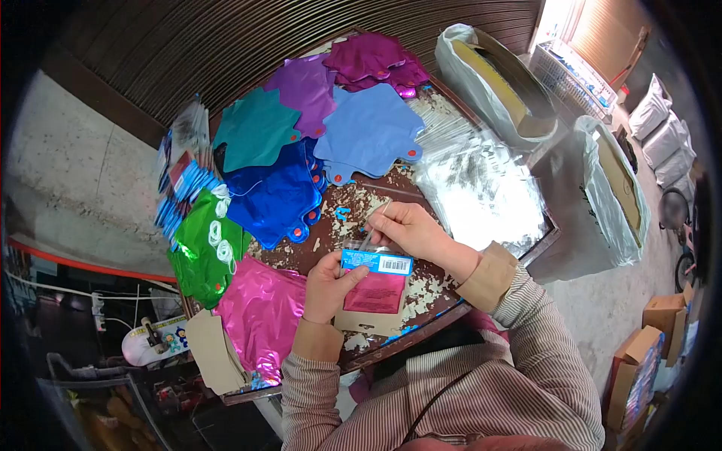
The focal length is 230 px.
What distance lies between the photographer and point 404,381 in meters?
0.306

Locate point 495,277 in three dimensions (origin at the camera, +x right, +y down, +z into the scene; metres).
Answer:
(0.196, 0.075, 0.277)

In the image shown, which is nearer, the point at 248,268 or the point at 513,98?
the point at 248,268

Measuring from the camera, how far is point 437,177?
0.407 meters

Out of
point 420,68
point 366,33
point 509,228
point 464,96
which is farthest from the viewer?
point 464,96

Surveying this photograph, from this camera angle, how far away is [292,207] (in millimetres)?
455

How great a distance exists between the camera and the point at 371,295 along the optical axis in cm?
36.9

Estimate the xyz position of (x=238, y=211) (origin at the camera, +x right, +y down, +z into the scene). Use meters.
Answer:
(-0.275, -0.031, 0.493)

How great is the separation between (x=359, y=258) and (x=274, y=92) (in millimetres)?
540

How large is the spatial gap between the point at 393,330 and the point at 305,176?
34.4cm

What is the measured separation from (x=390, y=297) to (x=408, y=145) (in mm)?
284

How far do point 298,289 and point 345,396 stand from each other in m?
0.333

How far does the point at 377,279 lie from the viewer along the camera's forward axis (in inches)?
14.39

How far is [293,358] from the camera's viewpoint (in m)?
0.325

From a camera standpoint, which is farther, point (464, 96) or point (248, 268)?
point (464, 96)

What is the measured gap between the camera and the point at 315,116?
0.501m

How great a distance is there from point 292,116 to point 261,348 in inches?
21.08

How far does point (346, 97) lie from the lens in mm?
497

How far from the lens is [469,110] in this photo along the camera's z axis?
42.4 centimetres

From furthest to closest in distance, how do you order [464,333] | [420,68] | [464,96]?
[464,96]
[420,68]
[464,333]

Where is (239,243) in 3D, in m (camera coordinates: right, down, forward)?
(-0.265, 0.042, 0.478)

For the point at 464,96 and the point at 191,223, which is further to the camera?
the point at 464,96

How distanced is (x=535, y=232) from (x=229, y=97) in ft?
3.135
